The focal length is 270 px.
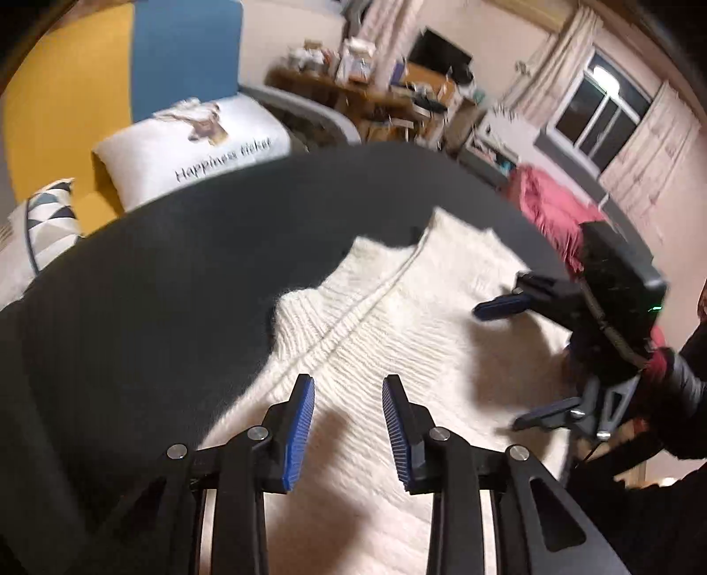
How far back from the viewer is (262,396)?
0.15m

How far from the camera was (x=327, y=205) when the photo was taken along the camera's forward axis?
0.998ft

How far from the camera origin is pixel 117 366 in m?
0.14

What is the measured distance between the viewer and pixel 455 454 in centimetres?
6.5

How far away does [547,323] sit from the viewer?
0.24m

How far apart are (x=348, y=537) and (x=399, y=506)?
0.03 meters

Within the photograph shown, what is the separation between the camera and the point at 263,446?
72 millimetres

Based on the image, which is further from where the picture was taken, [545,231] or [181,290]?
[545,231]

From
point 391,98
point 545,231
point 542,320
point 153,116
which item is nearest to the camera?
point 542,320

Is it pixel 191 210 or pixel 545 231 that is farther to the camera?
pixel 545 231

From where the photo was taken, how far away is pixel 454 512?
0.04 meters

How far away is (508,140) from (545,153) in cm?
40.7

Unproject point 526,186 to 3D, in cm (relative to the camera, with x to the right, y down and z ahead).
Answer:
(99.5, -68.3, 115.4)

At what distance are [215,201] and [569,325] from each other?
0.37 meters

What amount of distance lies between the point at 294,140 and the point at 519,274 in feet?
2.30

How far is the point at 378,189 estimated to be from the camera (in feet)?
1.21

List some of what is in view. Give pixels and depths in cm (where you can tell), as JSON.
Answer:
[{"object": "dark bed cover", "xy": [176, 265], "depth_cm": 19.9}, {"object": "cream knitted sweater", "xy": [389, 319], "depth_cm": 20.4}, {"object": "cluttered desk", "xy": [363, 89], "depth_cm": 86.1}, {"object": "red blanket", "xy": [548, 207], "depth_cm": 86.3}, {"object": "window", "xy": [606, 110]}]

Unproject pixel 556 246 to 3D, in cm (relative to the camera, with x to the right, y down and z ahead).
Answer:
(77.9, -23.4, 77.1)
